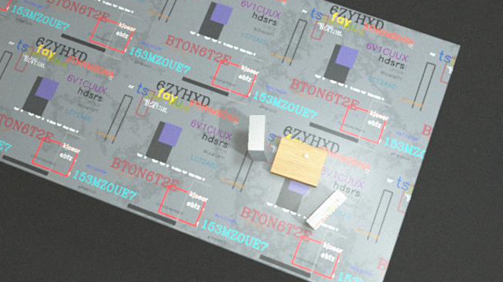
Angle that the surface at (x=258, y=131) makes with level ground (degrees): 0
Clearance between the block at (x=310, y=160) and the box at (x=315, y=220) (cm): 2.9
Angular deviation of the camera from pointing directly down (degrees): 13
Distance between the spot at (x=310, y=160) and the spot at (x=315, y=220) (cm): 11.2
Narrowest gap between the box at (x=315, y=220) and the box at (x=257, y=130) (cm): 13.1
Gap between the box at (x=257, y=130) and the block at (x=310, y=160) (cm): 1.5
